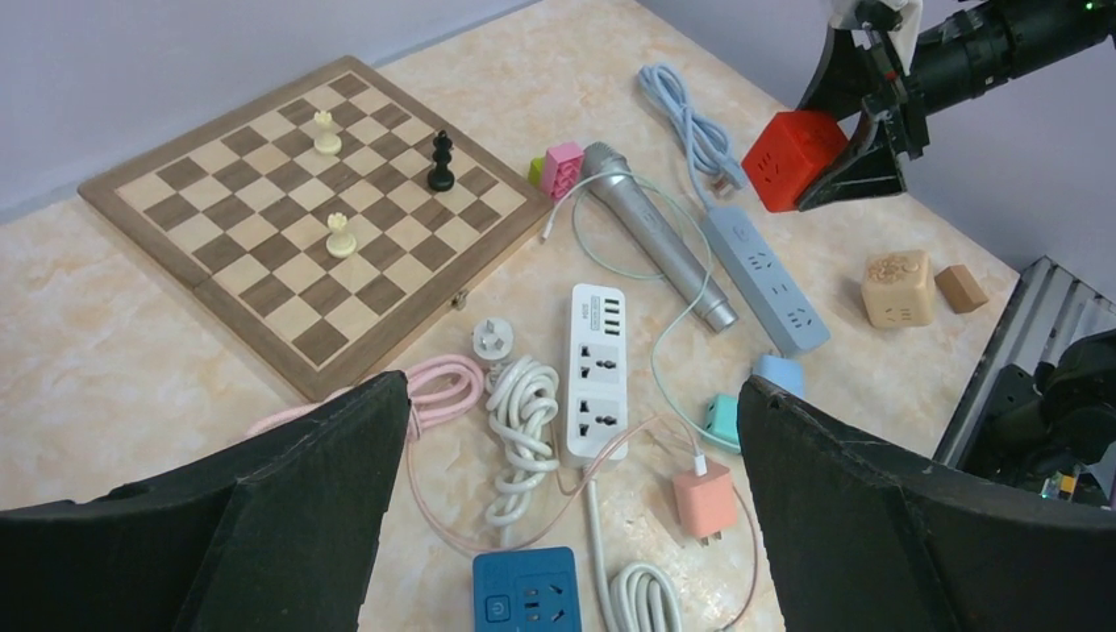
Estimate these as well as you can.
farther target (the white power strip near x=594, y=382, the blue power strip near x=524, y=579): the white power strip
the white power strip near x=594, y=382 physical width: 0.051 m
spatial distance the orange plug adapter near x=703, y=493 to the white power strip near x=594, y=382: 0.119 m
